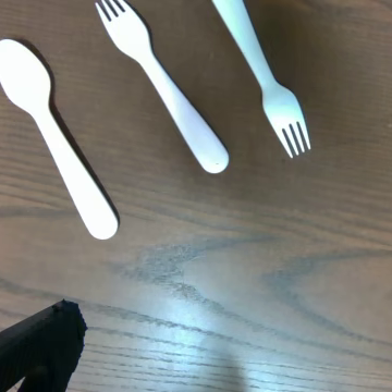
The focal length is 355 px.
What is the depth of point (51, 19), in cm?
26.6
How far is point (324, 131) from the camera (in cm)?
27.7
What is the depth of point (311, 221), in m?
0.28
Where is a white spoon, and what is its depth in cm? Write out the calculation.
Pixel: (58, 143)
Edge pixels: (3, 40), (113, 233)
Apparent size = √((113 − 3)² + (233 − 40)²) = 222 px
Actual size ≈ 16.7 cm
Distance from the camera = focal length × actual size / apparent size = 355 × 16.7 / 222 = 26.7 cm
